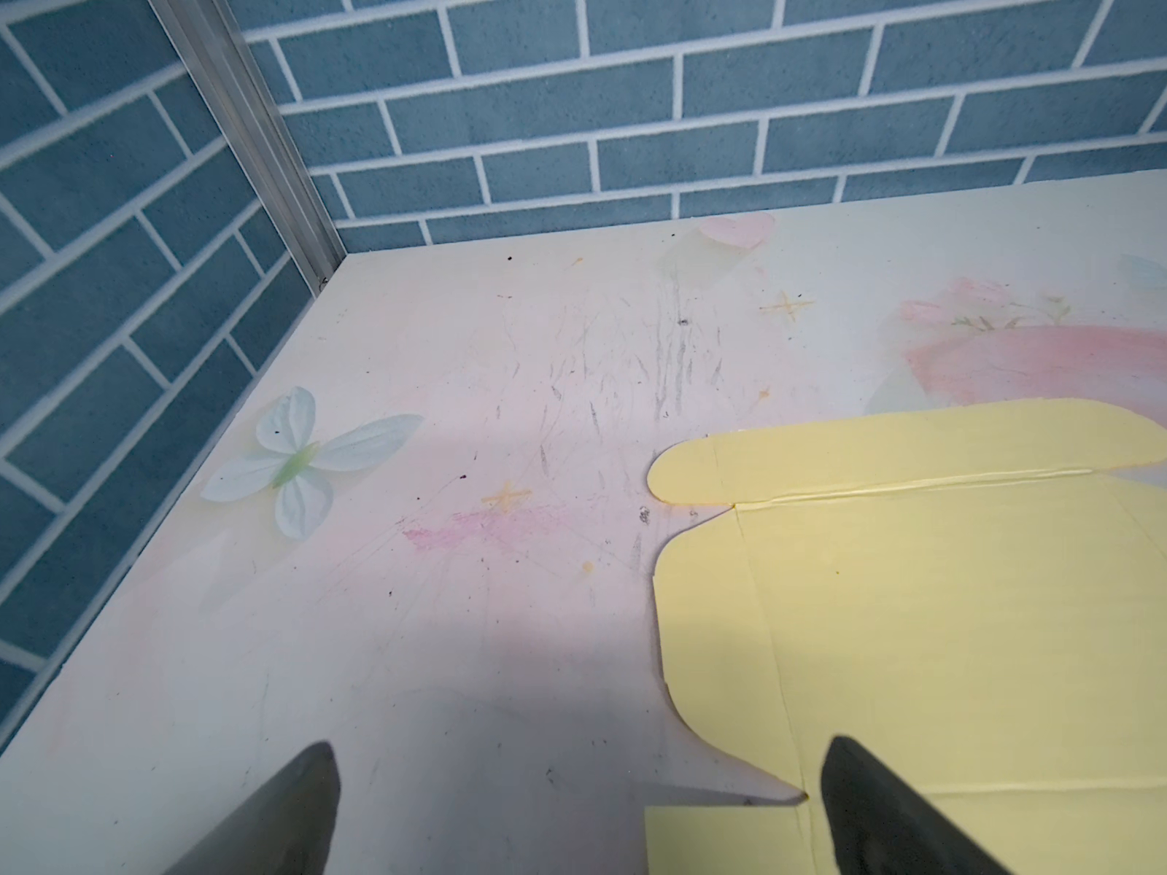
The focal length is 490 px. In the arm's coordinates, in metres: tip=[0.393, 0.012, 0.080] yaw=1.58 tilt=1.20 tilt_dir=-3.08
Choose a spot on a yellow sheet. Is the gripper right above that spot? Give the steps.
Yellow sheet: at (957, 599)
Going straight down, the gripper lands at: (601, 830)
Error right in the image ≈ 0.131 m
Error up in the image ≈ 0.060 m
Image right, in the arm's axes = (cos(yaw), sin(yaw)) = (cos(1.58), sin(1.58)) = (-0.009, 1.000)
Image up, in the arm's axes = (-sin(yaw), cos(yaw)) = (-1.000, -0.009)
Move = error right × image right + error up × image up = 0.131 × (-0.009, 1.000) + 0.060 × (-1.000, -0.009) = (-0.061, 0.130) m
Target = tip + move = (0.393, 0.012) + (-0.061, 0.130) = (0.332, 0.142) m
Distance to move = √((-0.061)² + 0.130²) = 0.144 m
Lined up (within 0.02 m)? 0.144 ≥ 0.02, so no
